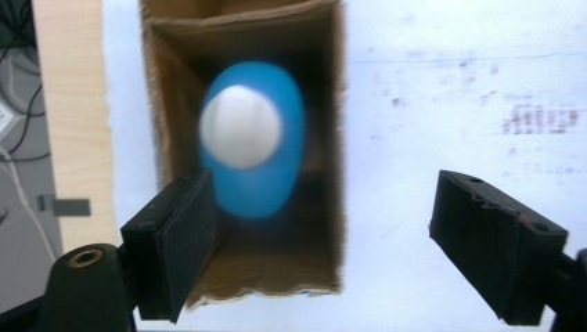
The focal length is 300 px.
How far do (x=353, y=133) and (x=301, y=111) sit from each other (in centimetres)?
17.1

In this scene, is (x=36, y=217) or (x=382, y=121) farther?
(x=36, y=217)

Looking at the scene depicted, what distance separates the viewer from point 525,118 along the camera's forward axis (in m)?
0.306

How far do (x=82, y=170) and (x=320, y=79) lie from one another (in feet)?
0.966

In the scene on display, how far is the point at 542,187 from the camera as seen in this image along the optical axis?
12.35 inches

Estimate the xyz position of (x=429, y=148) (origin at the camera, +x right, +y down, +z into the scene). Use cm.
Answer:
(14.2, -1.8, 31.3)

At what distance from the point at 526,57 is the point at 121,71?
0.422 meters

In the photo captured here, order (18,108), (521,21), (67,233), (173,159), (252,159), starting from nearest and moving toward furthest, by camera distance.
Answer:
(252,159) → (173,159) → (521,21) → (67,233) → (18,108)

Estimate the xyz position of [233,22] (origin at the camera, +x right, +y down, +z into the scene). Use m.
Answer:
(-0.030, -0.071, 0.148)

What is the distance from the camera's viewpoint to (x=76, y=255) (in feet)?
0.207

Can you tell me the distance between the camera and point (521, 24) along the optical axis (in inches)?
11.64

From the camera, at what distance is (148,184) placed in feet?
1.103

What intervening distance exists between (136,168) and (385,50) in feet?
0.971

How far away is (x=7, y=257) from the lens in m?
1.074

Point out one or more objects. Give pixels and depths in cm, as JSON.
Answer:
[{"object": "blue bottle", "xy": [252, 143], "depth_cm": 12.2}]

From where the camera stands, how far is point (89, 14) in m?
0.325

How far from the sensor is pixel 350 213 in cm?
32.4

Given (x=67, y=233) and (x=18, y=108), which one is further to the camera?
(x=18, y=108)
